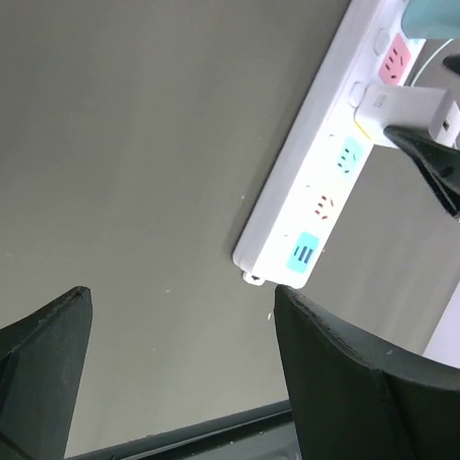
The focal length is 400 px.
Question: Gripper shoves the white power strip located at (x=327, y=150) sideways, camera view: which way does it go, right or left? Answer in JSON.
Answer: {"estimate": "right"}

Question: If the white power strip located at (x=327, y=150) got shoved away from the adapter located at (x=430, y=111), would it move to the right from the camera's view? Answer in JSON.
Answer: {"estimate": "no"}

